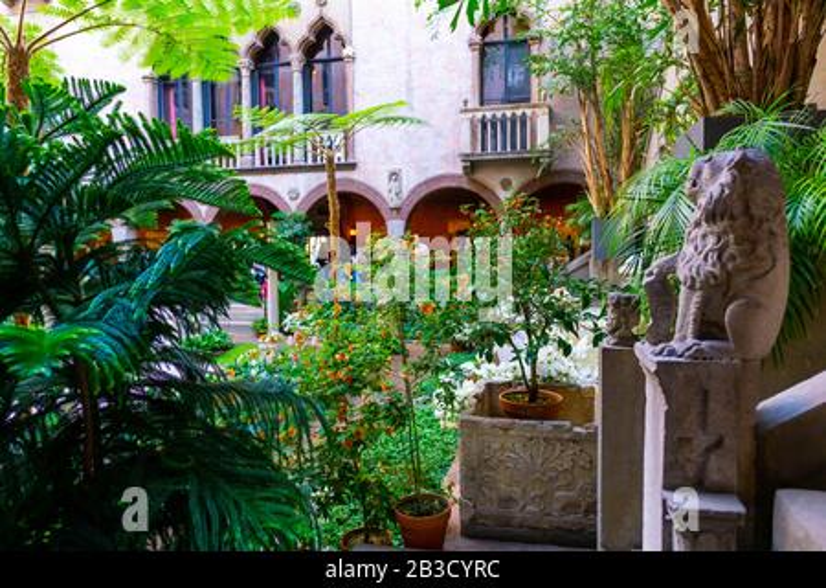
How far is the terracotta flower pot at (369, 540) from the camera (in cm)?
264.6
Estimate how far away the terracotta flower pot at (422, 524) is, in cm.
264.6
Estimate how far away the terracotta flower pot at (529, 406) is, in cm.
315.6
